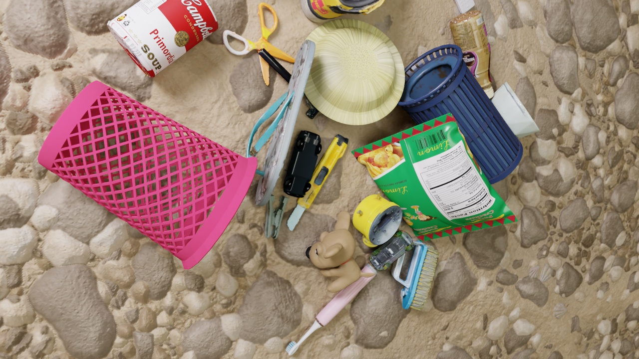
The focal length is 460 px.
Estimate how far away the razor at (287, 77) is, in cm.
74.0
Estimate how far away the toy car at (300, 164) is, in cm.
77.1
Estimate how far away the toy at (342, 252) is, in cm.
80.4
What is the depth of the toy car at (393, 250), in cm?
86.9
